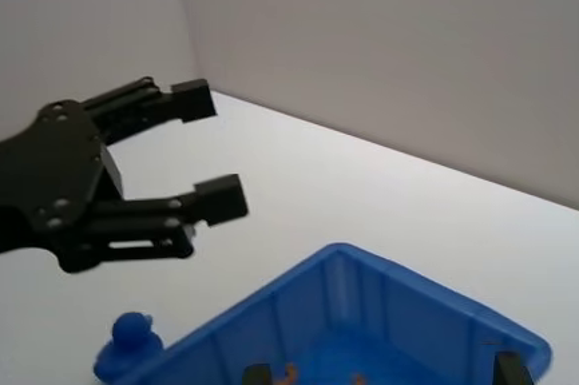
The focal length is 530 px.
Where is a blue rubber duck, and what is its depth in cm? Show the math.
Position in the image: (134, 344)
Edges: (95, 362), (150, 327)
Size in the image = √((150 - 95)² + (362 - 327)²) = 65 px
Actual size ≈ 4.6 cm
Depth = focal length × actual size / size in the image = 530 × 4.6 / 65 = 37.5 cm
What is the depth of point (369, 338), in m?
0.406
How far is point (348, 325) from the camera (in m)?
0.417
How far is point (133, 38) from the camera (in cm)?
82.4
